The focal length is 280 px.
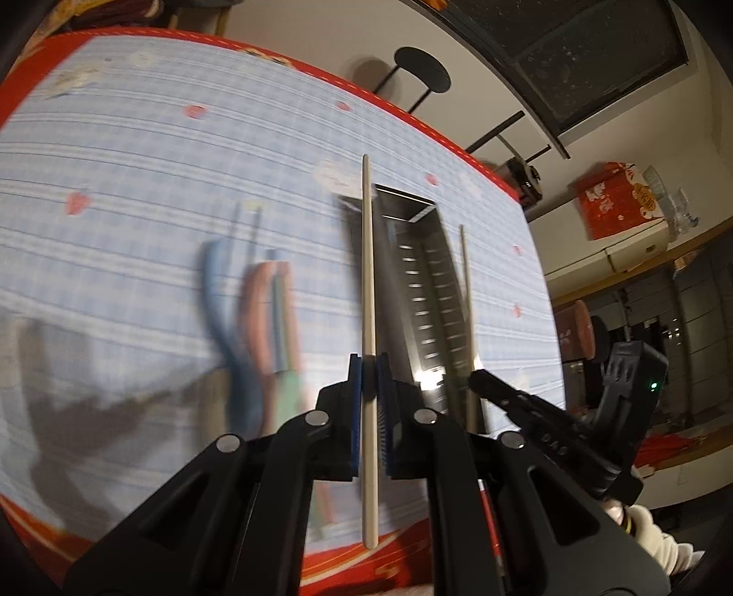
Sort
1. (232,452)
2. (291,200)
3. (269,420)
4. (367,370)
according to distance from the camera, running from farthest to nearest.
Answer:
(291,200) > (269,420) > (367,370) > (232,452)

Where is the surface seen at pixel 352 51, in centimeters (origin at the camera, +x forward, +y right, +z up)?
(83.8, -6.0, 99.3)

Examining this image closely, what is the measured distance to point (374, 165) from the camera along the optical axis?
352 mm

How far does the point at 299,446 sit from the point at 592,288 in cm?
233.3

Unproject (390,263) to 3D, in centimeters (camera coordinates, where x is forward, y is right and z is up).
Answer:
(25.7, 2.2, 2.8)

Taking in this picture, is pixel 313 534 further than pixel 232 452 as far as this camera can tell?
Yes

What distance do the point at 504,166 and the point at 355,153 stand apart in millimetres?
1227

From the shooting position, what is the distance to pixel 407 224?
0.347 metres

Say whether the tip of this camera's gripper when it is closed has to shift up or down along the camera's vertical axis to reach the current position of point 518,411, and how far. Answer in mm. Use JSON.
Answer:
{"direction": "down", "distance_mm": 50}

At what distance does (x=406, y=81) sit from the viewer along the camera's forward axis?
0.976m

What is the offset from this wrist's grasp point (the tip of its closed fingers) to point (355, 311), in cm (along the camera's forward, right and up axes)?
(13.1, -1.0, 1.9)

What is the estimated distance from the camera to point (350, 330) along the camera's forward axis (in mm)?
252

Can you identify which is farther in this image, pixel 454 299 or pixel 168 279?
pixel 454 299

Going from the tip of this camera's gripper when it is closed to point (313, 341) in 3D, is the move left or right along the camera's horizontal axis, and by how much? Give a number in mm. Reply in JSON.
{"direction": "left", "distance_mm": 43}

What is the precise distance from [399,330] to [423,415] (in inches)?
6.73

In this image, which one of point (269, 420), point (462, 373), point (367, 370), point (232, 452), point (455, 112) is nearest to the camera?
point (232, 452)

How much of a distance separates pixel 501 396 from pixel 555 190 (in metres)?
2.119

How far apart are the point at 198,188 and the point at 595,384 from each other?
3.847 m

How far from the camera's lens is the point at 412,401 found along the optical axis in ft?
0.294

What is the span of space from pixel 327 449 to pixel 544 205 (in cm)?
236.4

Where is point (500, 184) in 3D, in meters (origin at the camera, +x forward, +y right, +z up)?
(0.638, 0.349, 0.286)

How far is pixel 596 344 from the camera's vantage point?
97.6cm

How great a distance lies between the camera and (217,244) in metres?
0.205

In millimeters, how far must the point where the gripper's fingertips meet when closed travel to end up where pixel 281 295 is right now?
121

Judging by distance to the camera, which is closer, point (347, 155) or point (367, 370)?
point (367, 370)

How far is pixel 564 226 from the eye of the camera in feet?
5.068

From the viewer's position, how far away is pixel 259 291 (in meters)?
0.214
